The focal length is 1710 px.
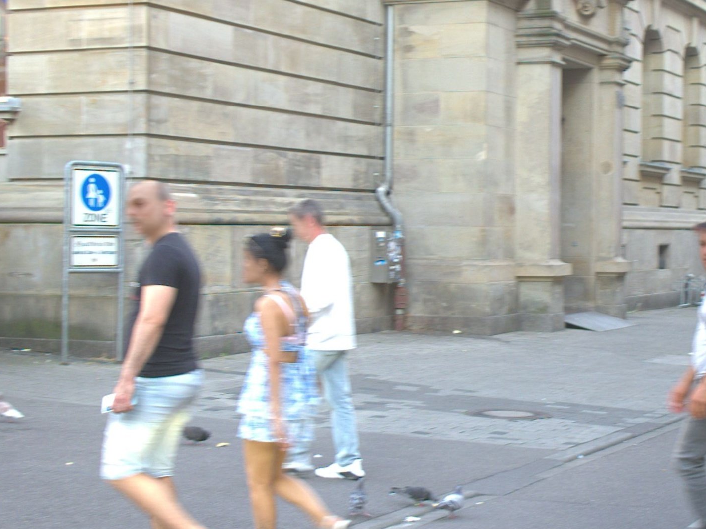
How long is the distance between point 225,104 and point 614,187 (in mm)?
9832

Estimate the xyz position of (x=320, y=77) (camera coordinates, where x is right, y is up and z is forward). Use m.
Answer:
(-0.42, 2.36, 21.79)

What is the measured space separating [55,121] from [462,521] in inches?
408

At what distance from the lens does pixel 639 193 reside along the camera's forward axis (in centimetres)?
2772

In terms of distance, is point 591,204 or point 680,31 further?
point 680,31

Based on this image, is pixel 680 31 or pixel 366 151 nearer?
pixel 366 151

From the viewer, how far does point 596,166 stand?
27.2 m

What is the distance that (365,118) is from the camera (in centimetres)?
2298

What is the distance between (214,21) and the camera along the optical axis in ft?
62.9

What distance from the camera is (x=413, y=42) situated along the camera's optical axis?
23822 millimetres

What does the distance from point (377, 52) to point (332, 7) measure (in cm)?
153

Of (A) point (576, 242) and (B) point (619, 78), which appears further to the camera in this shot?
(B) point (619, 78)

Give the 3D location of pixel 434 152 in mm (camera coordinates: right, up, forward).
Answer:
(1130, 1549, 23695)

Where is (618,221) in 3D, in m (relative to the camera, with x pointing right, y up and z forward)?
(4.28, 0.69, 27.43)

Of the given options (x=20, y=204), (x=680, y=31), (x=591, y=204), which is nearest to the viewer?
(x=20, y=204)

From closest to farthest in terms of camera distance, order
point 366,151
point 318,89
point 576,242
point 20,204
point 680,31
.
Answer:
1. point 20,204
2. point 318,89
3. point 366,151
4. point 576,242
5. point 680,31

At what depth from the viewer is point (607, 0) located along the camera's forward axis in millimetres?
26242

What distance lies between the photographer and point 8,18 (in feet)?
65.1

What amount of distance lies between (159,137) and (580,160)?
10.7m

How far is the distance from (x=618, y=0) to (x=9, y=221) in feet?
38.3

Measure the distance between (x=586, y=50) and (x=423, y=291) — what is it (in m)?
5.03

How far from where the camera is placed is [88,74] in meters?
18.6

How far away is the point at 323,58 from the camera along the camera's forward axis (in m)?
21.7
